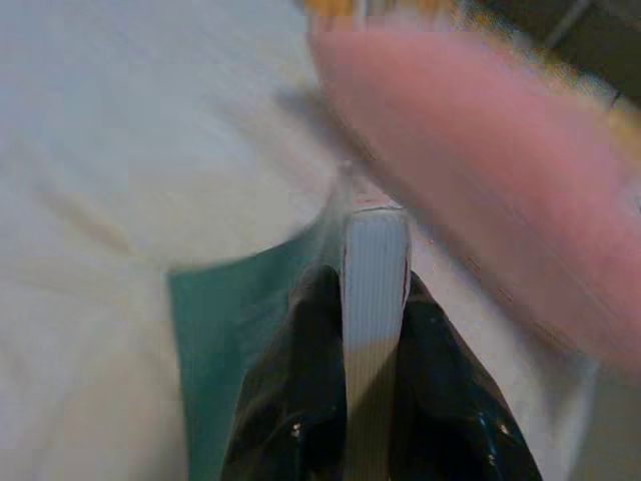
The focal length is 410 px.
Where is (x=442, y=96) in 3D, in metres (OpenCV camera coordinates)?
(0.091, -0.112, 0.315)

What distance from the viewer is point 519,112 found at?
0.30 metres

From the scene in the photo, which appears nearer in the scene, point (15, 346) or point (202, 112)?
point (15, 346)

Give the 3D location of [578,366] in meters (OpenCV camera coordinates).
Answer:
(0.220, 0.108, 0.354)

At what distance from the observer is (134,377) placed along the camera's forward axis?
200 mm

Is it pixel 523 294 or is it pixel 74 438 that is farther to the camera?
pixel 523 294

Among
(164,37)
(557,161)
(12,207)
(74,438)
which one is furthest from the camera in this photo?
(164,37)

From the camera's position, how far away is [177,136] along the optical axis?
0.32 m

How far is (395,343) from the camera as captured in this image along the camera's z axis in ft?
0.23

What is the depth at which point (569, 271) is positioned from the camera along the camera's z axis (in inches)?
11.45

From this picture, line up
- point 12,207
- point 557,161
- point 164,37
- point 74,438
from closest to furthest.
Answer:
point 74,438, point 12,207, point 557,161, point 164,37

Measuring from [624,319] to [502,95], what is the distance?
17.9cm

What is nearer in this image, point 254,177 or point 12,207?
point 12,207

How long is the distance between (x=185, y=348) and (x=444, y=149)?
23.7 centimetres

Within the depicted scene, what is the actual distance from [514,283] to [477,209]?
7.1 centimetres

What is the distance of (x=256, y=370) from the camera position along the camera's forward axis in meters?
0.07

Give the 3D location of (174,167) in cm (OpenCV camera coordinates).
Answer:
(-10.9, -5.4, 29.7)

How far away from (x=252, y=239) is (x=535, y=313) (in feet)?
0.79

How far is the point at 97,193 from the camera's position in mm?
258

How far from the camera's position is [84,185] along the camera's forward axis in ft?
0.85

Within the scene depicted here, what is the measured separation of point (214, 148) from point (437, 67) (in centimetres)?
18.7

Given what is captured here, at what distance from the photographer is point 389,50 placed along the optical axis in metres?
0.33

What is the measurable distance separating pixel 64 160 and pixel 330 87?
0.24 metres
